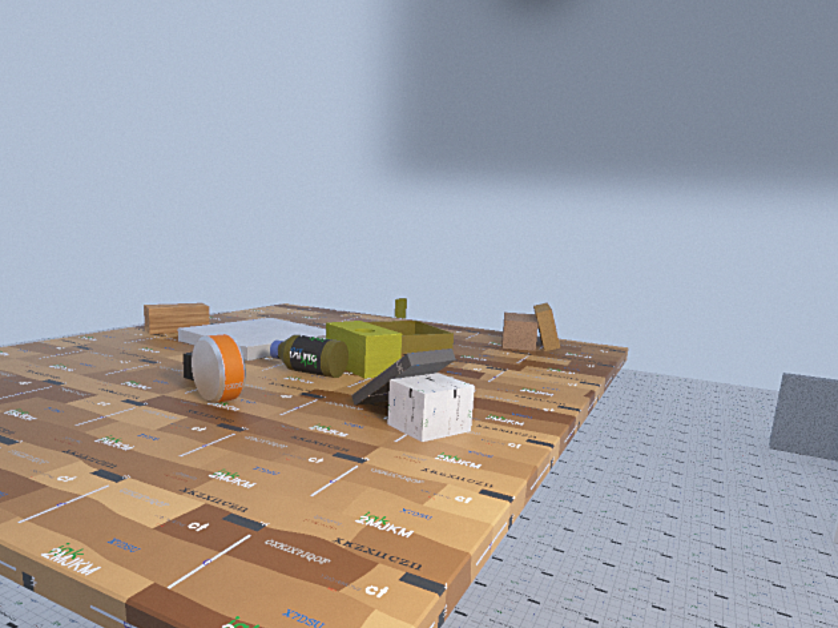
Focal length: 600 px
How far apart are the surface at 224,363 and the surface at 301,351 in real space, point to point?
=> 18.9 cm
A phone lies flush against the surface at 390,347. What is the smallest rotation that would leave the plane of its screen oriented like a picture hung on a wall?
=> 0 degrees
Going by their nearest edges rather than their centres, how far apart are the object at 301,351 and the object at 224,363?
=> 13.1 cm
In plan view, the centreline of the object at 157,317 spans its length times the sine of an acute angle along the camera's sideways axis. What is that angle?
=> 53 degrees
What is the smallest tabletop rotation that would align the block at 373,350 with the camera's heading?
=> 37 degrees
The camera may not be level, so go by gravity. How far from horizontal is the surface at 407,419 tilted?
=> 90 degrees
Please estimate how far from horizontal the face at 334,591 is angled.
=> 0 degrees
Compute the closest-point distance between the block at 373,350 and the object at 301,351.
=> 0.9 cm
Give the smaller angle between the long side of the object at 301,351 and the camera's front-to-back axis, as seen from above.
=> 67 degrees
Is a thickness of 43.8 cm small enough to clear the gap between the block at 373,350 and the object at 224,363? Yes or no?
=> no
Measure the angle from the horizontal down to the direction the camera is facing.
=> 8 degrees
